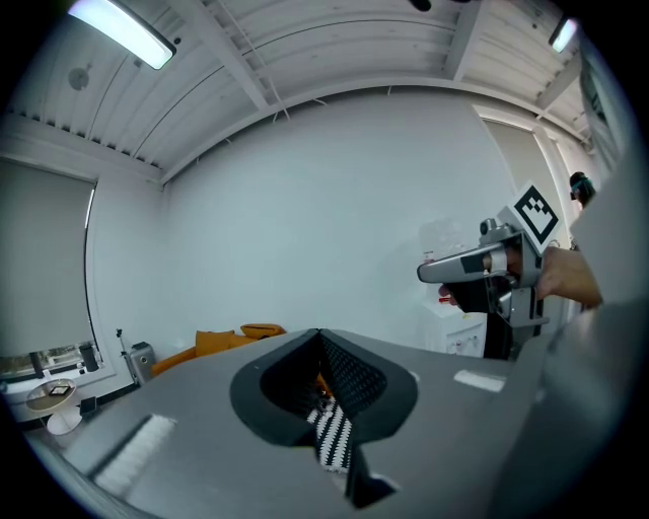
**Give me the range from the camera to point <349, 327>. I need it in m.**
It's about 1.056 meters away.

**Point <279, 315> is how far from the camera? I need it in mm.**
It's 1176 millimeters away.

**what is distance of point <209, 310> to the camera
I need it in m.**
Estimated at 1.347 meters.

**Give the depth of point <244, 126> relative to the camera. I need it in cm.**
Its depth is about 122.6 centimeters.

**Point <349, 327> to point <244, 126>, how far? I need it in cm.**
They're about 218.6 centimeters apart.

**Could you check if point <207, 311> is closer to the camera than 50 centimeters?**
no

